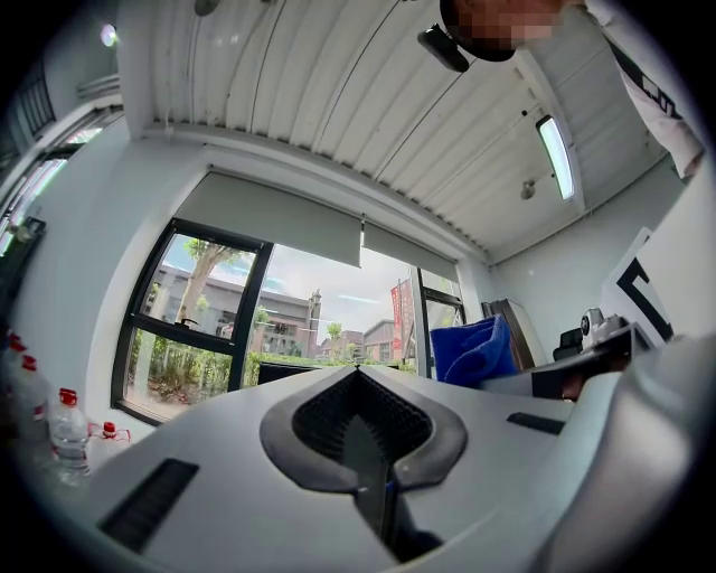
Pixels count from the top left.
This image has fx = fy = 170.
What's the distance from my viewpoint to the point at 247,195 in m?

1.3

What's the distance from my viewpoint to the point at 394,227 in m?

2.1

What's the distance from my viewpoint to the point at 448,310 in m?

2.3

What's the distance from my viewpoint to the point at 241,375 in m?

0.9

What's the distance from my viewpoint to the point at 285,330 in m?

1.2

